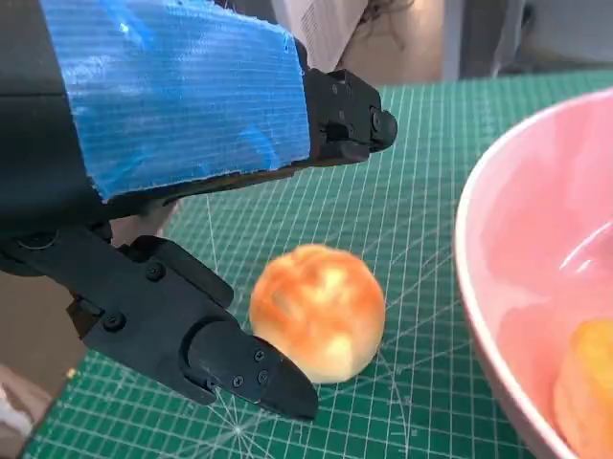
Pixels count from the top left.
Operator: Length of the straight line joining the surface at 472,213 and the surface at 472,223 in m? Answer in JSON.
Robot: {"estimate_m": 0.004}
Operator: In this picture, how far from the camera is the surface at 423,158 in m? Answer in JSON.
Robot: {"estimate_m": 0.310}
Operator: Estimate the distance between the camera and the surface at 365,412. Give it in m. Answer in JSON.
Robot: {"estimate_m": 0.190}
Operator: What depth would a depth sensor at the camera report for the surface at 295,360 in m? Answer in JSON.
Robot: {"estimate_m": 0.183}
Operator: whether the surface at 472,223 is farther from the viewer than the surface at 20,177
Answer in JSON.
Robot: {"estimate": true}
Operator: What is the depth value of the surface at 223,213 in m? Answer in JSON.
Robot: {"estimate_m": 0.318}
Operator: What is the depth value of the surface at 472,213 in m? Answer in JSON.
Robot: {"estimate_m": 0.143}
